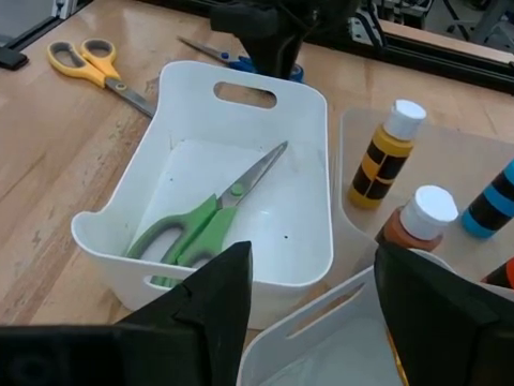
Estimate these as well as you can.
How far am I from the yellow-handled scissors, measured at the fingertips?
~38.8cm.

